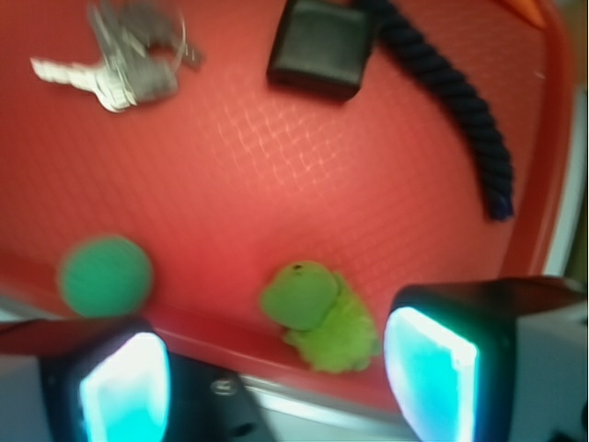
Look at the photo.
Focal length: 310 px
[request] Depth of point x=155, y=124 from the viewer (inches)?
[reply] 6.3 in
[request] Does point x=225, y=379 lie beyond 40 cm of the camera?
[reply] No
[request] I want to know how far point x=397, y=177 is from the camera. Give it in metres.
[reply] 0.174 m
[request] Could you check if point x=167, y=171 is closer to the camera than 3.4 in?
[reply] No
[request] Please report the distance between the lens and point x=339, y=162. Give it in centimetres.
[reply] 17.1 cm
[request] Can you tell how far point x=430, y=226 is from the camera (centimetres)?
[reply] 17.7 cm
